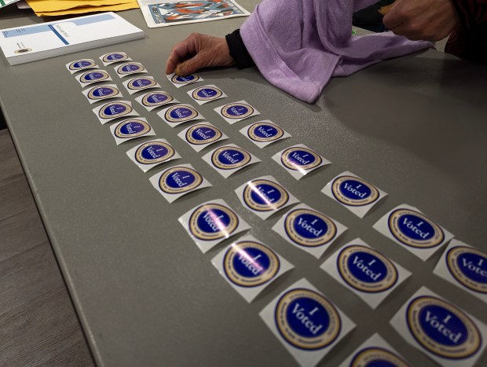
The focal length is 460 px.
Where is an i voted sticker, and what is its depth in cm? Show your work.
Location: (250, 266)
Opposite edges: (211, 261), (291, 268)
Apparent size = sqrt((291 - 211)**2 + (268 - 261)**2) = 80 px
Physical size ~ 6.9 cm
Distance from the camera = focal length * physical size / apparent size = 460 * 6.9 / 80 = 39.7 cm
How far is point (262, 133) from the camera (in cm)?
54.6
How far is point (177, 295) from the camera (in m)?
0.378
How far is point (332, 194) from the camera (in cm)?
46.4
